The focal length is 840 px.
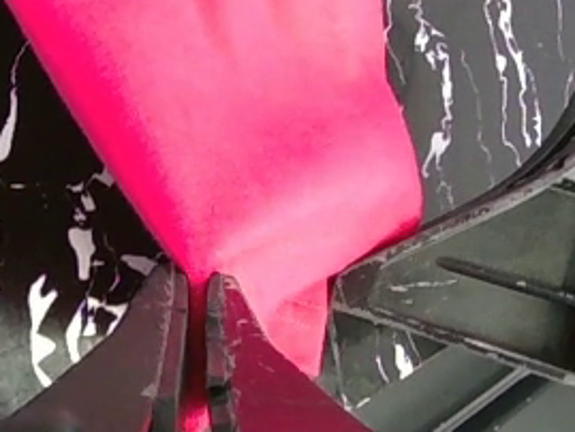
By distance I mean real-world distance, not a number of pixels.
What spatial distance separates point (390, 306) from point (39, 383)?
185 millimetres

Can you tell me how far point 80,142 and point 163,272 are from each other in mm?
94

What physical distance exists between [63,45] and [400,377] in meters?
0.198

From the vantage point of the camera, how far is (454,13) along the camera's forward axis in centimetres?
33.9

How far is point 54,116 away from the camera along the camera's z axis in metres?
0.218

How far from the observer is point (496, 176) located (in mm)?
360

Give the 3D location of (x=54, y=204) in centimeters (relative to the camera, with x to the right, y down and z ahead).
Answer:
(-6.2, -0.3, 21.9)

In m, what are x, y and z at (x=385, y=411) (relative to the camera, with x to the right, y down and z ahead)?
(0.010, 0.020, 0.086)

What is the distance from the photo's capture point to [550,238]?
0.857 feet

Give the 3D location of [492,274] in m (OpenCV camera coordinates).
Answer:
(0.062, 0.018, 0.263)

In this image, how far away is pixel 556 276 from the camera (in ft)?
0.859

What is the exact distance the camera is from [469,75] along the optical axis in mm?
346

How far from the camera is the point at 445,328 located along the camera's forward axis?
0.871ft

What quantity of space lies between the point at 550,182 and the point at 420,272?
0.153 feet

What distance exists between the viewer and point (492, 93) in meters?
0.357

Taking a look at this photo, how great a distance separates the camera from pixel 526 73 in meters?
0.375
